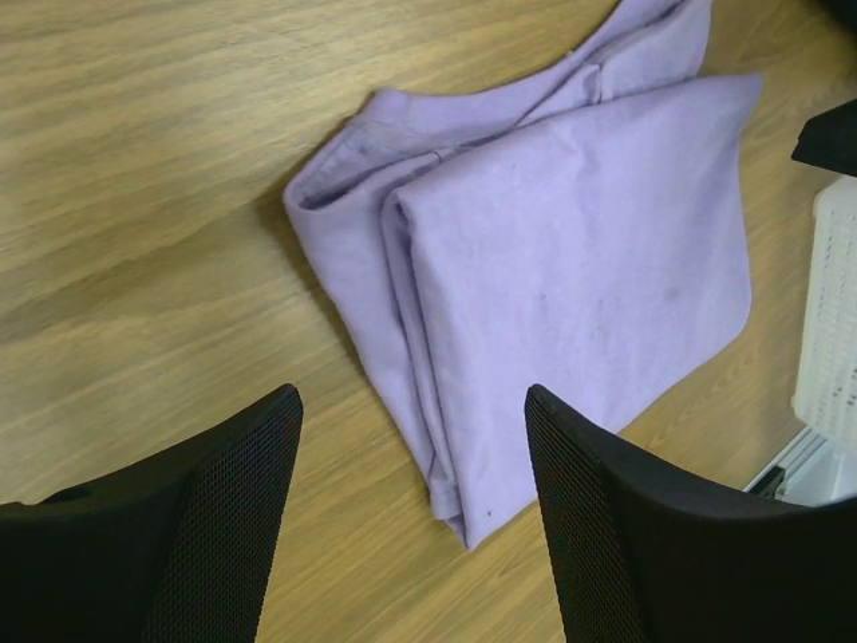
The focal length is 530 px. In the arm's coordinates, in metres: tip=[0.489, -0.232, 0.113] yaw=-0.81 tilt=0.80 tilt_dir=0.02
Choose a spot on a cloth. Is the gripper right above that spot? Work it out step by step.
Cloth: at (540, 228)
Going straight down, the gripper lands at: (295, 318)
Offset right in the image ≈ 0.112 m
Offset up in the image ≈ 0.032 m
Image right, in the arm's axes = (cos(yaw), sin(yaw)) = (cos(-0.81), sin(-0.81)) = (0.689, -0.724)
Image up, in the arm's axes = (-sin(yaw), cos(yaw)) = (0.724, 0.689)
Move = offset right · image right + offset up · image up = 0.112 · (0.689, -0.724) + 0.032 · (0.724, 0.689) = (0.100, -0.059) m
New position = tip + move = (0.489, -0.232) + (0.100, -0.059) = (0.589, -0.291) m
Length of the move = √(0.100² + (-0.059)²) = 0.116 m
Lined up (within 0.02 m)? 0.116 ≥ 0.02, so no
